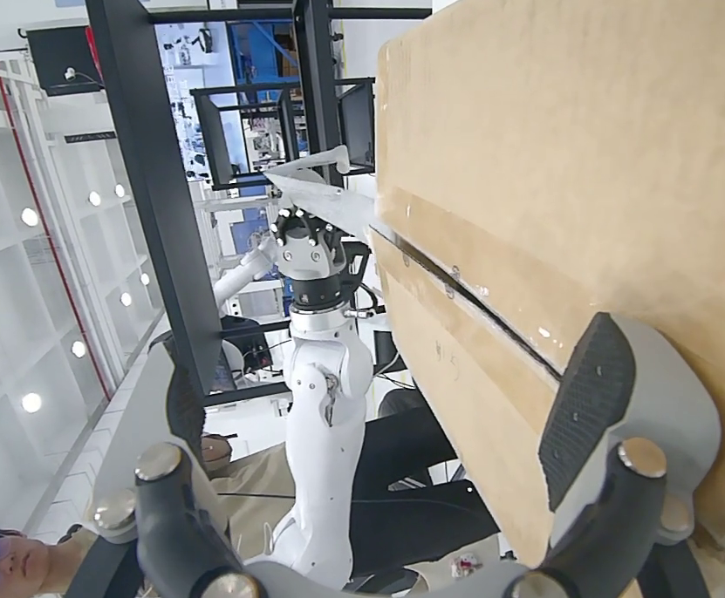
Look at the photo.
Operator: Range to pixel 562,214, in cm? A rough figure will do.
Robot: I'd say 12cm.
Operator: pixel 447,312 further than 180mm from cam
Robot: yes
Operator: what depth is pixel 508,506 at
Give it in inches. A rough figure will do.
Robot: Roughly 8in from the viewpoint.
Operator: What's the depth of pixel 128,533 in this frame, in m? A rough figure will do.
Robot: Close to 0.08m.
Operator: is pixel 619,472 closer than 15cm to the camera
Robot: yes
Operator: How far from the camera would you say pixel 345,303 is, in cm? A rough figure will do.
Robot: That's 50cm.
